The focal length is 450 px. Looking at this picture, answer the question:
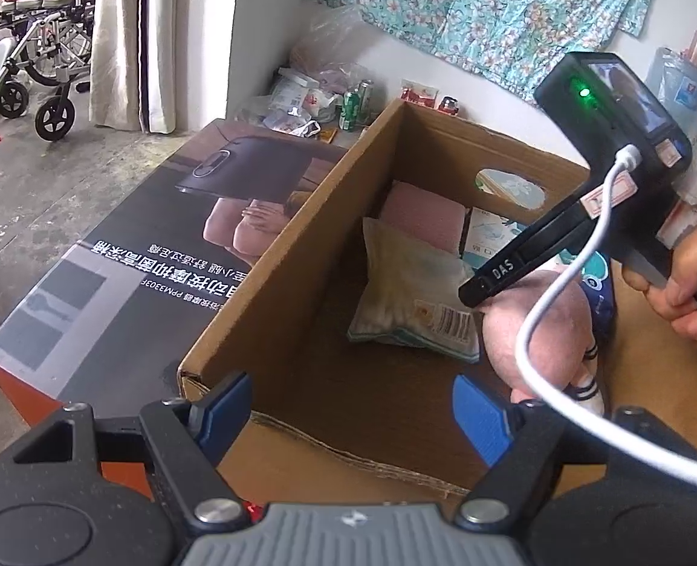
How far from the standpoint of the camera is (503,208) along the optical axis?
47.1 cm

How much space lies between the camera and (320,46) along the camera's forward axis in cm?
164.2

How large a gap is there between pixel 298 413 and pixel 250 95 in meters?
1.536

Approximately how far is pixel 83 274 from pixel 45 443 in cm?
38.9

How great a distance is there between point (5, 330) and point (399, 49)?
1.768 m

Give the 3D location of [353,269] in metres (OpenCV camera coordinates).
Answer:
(0.004, -0.011, 0.370)

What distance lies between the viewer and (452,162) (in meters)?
0.461

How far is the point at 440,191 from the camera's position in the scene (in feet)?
1.591

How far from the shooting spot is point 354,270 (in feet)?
1.213

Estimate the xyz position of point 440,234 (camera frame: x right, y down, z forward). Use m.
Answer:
(0.088, -0.046, 0.426)

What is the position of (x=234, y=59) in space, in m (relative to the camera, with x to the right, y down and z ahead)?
(-0.381, -0.743, 1.341)

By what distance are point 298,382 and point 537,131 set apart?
183.5 centimetres

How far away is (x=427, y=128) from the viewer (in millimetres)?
446

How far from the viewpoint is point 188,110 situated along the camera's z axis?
146.3 cm

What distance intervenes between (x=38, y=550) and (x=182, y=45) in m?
1.590

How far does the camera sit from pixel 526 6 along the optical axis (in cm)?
141.8

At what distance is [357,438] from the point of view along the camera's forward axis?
277 mm

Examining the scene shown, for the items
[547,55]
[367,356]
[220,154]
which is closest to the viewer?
[367,356]

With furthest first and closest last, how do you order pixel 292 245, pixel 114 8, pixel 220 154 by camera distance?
pixel 114 8, pixel 220 154, pixel 292 245

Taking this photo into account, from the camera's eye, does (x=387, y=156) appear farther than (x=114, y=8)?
No

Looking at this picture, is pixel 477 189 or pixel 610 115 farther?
pixel 477 189

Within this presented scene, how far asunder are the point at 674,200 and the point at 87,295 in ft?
1.534

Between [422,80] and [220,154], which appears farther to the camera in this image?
[422,80]
